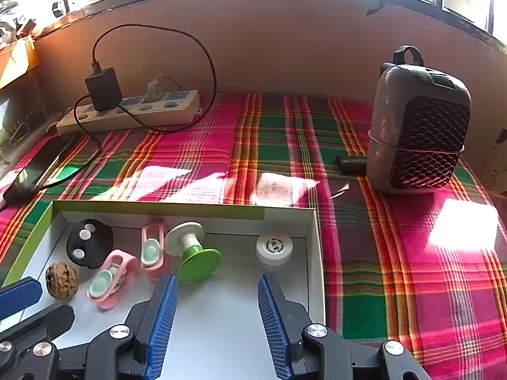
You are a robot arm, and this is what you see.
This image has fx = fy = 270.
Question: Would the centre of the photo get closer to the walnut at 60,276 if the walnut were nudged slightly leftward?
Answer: No

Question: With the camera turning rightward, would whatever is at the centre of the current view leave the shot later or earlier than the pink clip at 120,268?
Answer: Later

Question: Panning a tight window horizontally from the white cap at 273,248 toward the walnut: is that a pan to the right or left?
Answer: Left

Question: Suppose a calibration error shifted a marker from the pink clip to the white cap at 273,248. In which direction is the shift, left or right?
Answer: Right

